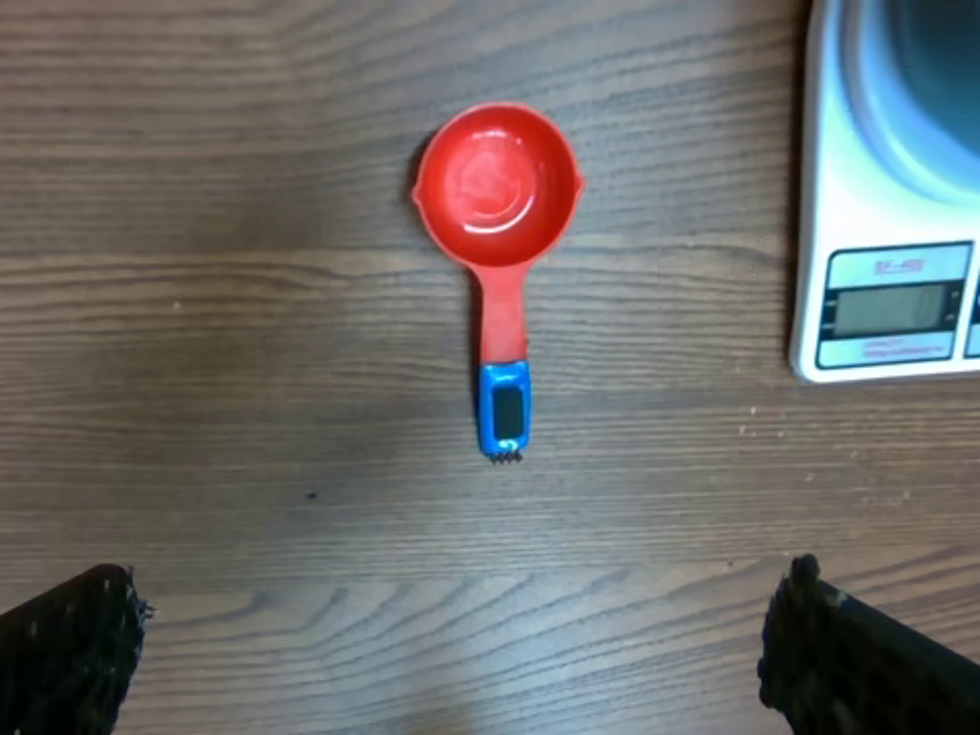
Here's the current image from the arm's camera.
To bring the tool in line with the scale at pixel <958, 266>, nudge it right.
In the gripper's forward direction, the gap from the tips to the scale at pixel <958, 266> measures 21.4 centimeters.
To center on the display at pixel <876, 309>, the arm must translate right.
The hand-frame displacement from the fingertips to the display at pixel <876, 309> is 18.6 centimeters to the right, 3.4 centimeters down and 20.8 centimeters forward.
